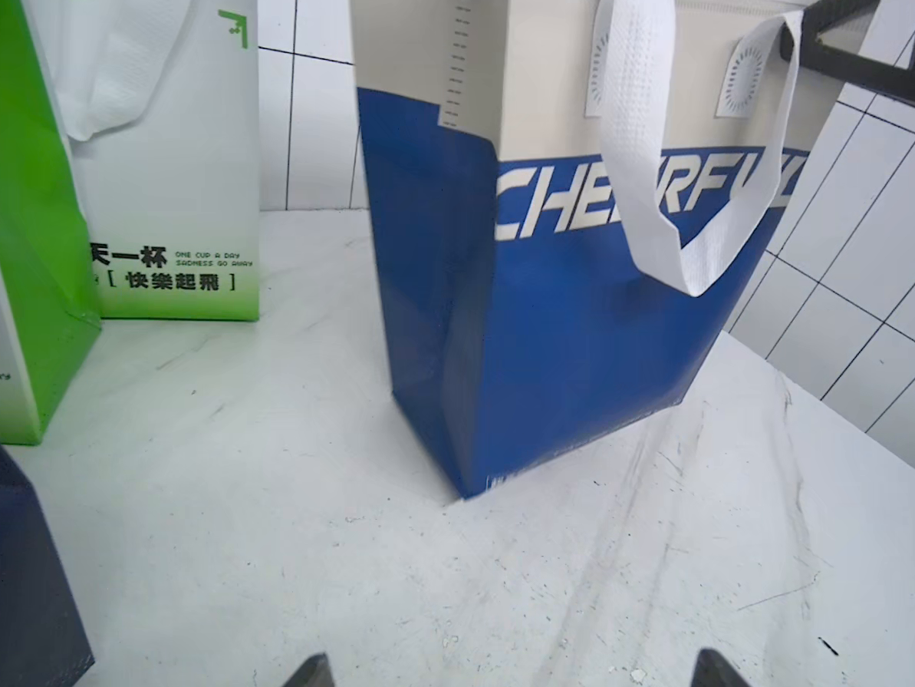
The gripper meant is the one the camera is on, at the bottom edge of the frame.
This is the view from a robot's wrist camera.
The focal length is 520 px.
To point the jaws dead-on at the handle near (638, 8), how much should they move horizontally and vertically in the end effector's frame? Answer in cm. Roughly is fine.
right by 5; up by 11
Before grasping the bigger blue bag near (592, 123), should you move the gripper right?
Yes.
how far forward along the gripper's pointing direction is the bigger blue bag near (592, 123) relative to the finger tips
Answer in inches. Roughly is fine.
6
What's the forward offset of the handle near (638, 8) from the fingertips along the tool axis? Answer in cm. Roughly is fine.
15
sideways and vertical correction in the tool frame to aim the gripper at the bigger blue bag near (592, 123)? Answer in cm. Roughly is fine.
right by 4; up by 8
